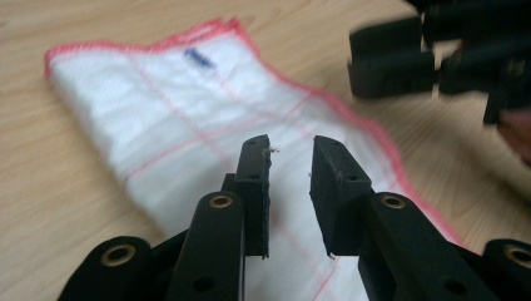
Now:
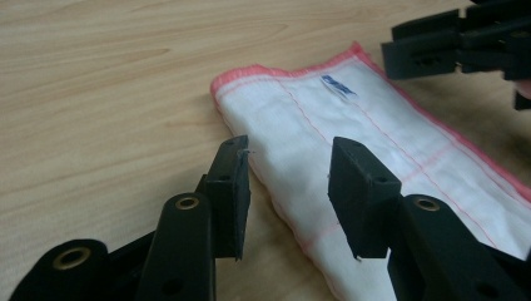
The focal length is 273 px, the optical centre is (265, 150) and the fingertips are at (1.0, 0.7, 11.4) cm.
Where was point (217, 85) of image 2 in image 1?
[53, 57]
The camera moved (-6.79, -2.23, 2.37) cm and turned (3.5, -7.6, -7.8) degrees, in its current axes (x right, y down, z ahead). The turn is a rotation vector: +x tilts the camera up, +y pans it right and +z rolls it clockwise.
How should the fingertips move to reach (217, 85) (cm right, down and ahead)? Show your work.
Match in image 1: (53, 57)
Lens distortion: small
With the camera's turn undone = (53, 57) rotated by (-3.5, 7.6, 7.8) degrees = (121, 59)
Disparity in x = 121 - 217 = -96 px
Pixels from centre = 121 - 265 = -144 px
Depth = (focal length * move right - pixels from centre * move ahead) / disparity = (273 * (-6.79) - (-144) * 2.37) / (-96) = (-1853.67 - (-341.28)) / (-96) = -1512.39 / (-96) = 15.8 cm
Right of the camera = (x - centre x) * depth / focal length = (217 - 265) * 15.8 / 273 = -2.8 cm
Down from the camera = (y - centre y) * depth / focal length = (85 - 150) * 15.8 / 273 = -3.8 cm
From the fingertips = (right, down, depth) - fingertips = (-2.8, -3.8, 15.8) - (1.0, 0.7, 11.4) = (-3.8, -4.5, 4.4) cm
Would closing now pinch that exact spot? no
